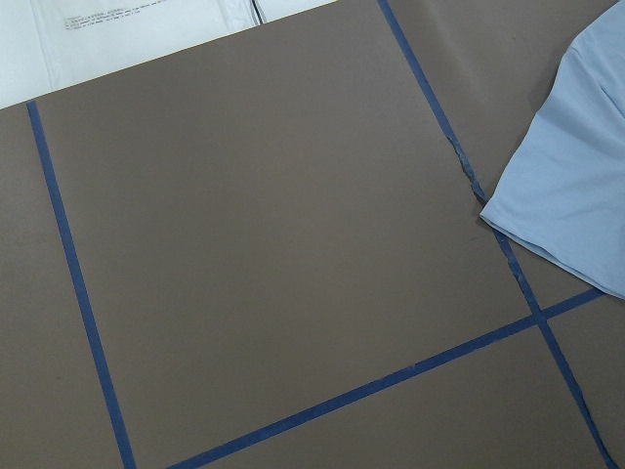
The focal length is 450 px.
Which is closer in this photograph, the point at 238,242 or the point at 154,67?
the point at 238,242

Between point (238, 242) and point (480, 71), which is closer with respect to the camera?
point (238, 242)

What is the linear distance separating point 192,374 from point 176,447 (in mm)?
63

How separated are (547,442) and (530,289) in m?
0.139

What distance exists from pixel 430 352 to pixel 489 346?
5.7 cm

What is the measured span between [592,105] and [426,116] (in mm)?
184

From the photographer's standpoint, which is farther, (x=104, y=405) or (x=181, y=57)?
(x=181, y=57)

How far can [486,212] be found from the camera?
457mm

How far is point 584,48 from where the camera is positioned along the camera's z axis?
0.510 m

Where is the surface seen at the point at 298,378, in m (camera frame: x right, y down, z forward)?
(-0.014, 0.131, 0.420)

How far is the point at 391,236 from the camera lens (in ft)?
1.487

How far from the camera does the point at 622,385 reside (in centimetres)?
42.4

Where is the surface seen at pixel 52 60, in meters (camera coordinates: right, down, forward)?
(-0.350, -0.238, 0.606)

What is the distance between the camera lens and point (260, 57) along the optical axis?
497 mm

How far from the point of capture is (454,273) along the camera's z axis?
446mm

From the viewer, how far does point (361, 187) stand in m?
0.465

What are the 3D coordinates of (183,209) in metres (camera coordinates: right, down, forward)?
(-0.130, -0.028, 0.454)

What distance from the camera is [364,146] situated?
47.6cm

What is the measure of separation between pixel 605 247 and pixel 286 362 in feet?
1.109

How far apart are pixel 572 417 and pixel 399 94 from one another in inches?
14.17

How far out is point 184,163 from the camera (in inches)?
18.32
